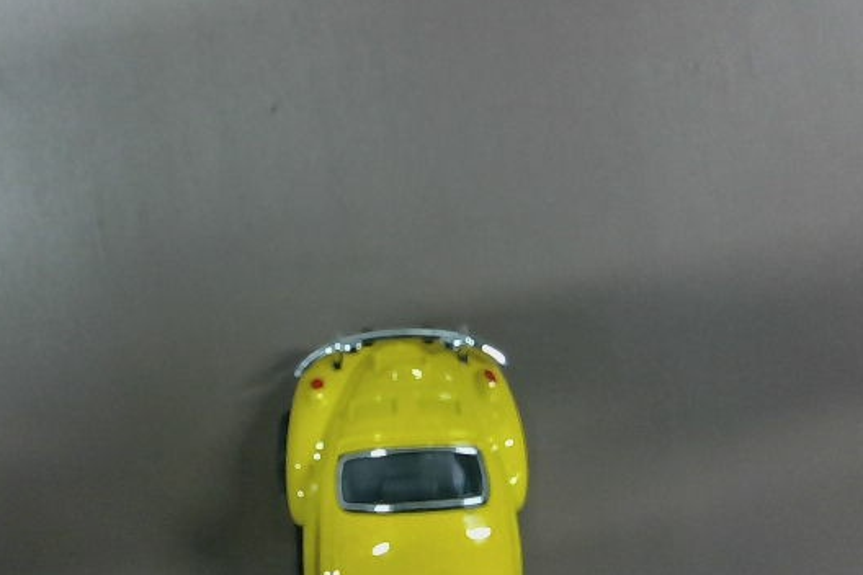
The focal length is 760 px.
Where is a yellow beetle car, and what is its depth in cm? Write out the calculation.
Position in the image: (406, 463)
Edges: (303, 540), (519, 537)
Size in pixels = sqrt((519 - 303)**2 + (540 - 537)**2) = 216 px
Physical size ~ 3.9 cm
Distance from the camera = focal length * physical size / size in pixels = 760 * 3.9 / 216 = 13.7 cm
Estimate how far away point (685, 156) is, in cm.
15.4
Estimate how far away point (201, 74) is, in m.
0.150
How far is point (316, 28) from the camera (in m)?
0.149
